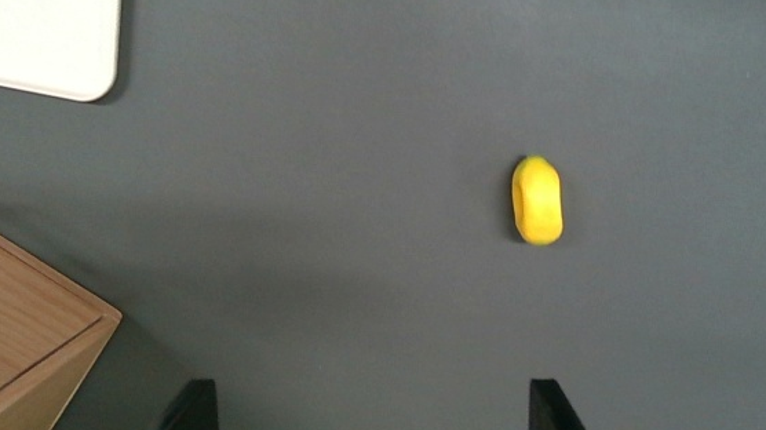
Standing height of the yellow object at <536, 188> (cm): 5
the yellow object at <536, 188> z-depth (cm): 48
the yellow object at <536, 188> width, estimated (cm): 4
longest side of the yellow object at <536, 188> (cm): 8
